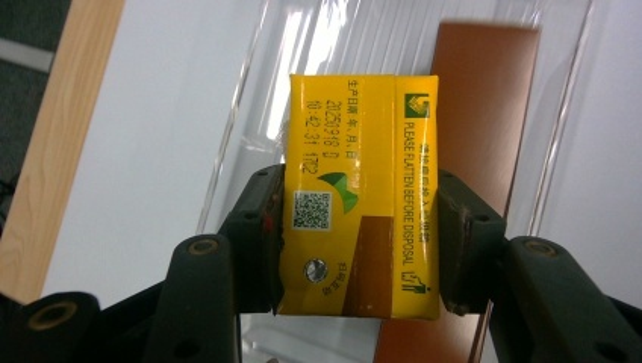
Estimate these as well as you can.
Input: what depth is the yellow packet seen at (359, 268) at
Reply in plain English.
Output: Roughly 0.089 m.
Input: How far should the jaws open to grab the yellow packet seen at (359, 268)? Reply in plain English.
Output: Approximately 0.041 m.
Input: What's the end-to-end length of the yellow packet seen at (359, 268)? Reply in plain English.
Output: Roughly 0.066 m.
